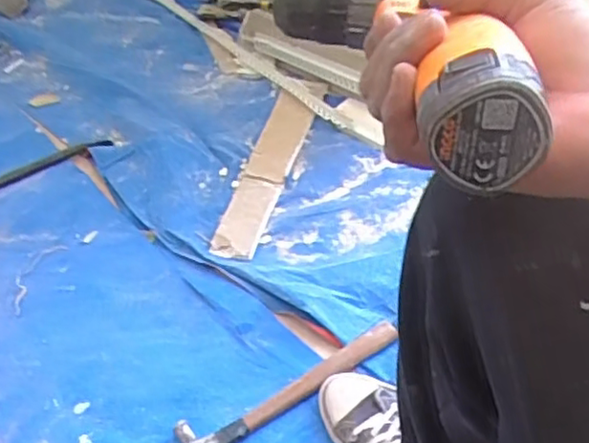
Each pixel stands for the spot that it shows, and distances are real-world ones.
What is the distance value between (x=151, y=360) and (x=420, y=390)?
467mm

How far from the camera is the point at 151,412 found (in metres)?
0.82

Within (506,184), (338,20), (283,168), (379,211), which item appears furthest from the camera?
(283,168)

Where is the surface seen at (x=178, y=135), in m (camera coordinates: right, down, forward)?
(-0.203, -0.150, 1.134)

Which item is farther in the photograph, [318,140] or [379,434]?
[318,140]

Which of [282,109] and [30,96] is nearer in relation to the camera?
[282,109]

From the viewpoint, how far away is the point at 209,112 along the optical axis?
3.974 ft

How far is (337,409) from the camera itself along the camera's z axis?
779 mm

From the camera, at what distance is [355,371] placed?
0.84 m

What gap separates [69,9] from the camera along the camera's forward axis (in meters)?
1.53

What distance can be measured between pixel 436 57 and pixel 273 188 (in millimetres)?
777

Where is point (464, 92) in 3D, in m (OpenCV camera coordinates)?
(0.064, -0.049, 0.258)

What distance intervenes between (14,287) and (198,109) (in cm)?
46.4

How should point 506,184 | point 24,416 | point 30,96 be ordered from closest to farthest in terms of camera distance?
point 506,184, point 24,416, point 30,96

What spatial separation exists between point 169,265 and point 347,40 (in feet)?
2.10

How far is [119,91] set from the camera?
124.9cm

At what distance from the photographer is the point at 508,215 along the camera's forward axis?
1.099ft

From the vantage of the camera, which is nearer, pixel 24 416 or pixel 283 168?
pixel 24 416

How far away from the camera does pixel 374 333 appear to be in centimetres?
86.6

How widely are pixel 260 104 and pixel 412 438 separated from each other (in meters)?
0.79

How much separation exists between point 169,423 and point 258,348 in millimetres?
156

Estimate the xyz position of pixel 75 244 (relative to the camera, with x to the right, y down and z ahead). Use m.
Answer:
(-0.354, 0.037, 1.030)

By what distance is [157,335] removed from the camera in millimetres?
908
